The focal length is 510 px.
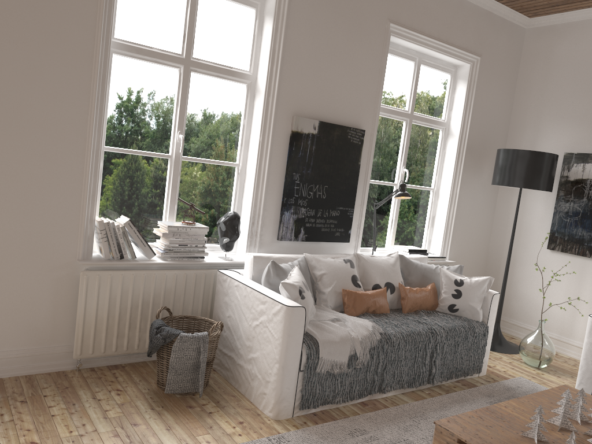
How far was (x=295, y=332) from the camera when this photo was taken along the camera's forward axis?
2735 mm

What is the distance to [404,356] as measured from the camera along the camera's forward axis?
324 cm

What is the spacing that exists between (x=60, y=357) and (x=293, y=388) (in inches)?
55.1

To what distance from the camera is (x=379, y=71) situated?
4.10 metres

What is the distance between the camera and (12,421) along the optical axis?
2432mm

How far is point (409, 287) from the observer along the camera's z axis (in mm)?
3725

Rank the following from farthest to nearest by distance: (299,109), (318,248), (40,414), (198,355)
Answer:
1. (318,248)
2. (299,109)
3. (198,355)
4. (40,414)

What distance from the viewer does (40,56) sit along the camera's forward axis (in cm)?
272

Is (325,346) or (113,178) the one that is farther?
(113,178)

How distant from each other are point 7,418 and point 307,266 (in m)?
1.86

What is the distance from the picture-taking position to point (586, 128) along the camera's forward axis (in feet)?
15.1

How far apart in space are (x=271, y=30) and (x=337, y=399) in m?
2.45

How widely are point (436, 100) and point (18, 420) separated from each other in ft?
13.6

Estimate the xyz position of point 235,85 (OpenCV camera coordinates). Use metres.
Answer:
(-0.43, -0.97, 3.63)

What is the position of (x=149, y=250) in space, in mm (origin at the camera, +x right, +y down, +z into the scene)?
(-918, 179, 3211)

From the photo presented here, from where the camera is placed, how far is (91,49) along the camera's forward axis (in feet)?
9.39

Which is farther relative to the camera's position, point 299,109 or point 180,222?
point 299,109

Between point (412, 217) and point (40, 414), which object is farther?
point (412, 217)

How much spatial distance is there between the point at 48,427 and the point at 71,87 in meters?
1.77

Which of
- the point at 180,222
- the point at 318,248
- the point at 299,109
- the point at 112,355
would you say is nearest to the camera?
the point at 112,355

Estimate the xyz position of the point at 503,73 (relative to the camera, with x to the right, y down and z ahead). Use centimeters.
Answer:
(203, -146, 502)

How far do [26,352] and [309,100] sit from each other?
2449 millimetres

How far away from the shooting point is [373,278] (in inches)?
145
